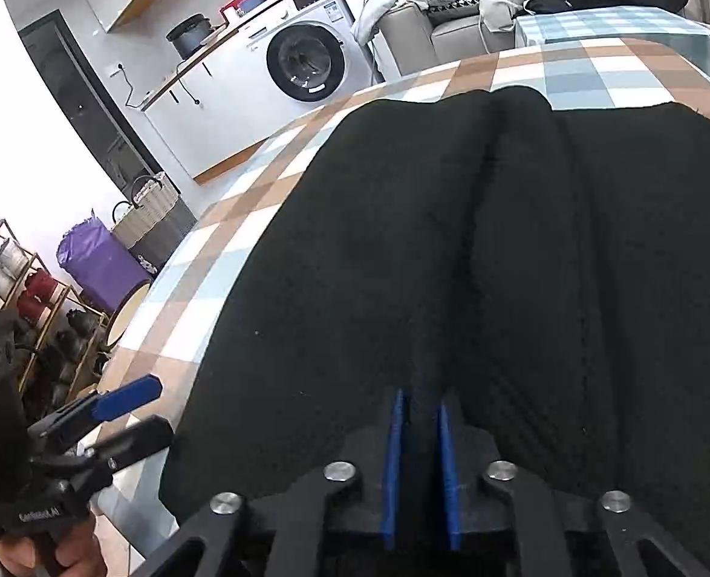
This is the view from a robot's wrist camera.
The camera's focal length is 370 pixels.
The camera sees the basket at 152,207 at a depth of 145.5cm.
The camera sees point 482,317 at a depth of 15.2cm.
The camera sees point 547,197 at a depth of 18.3cm.
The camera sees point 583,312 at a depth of 13.5cm.
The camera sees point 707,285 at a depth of 11.4cm.
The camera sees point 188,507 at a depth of 15.9cm.
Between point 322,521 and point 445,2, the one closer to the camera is point 322,521.
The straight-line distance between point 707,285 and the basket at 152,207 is 175.1cm.
